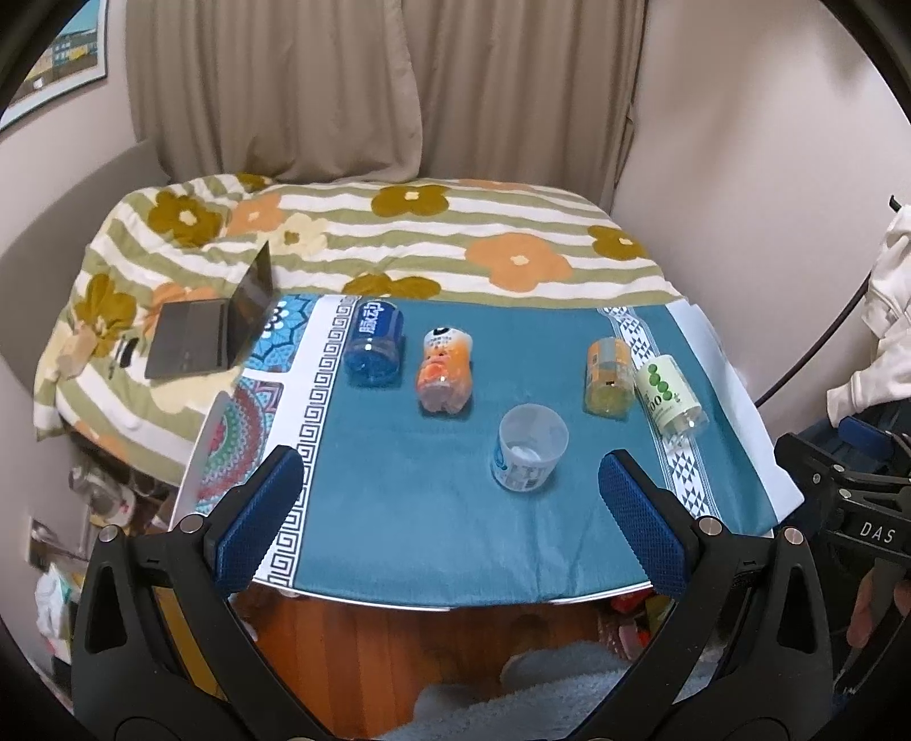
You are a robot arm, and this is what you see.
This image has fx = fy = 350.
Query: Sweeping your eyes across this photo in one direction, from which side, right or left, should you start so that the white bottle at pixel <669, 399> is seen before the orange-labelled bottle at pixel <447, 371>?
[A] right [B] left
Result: [A] right
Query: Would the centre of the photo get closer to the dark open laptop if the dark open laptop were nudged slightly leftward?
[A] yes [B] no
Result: [B] no
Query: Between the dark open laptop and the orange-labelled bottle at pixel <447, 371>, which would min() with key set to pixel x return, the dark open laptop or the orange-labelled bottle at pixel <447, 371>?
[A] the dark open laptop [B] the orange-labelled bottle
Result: [A] the dark open laptop
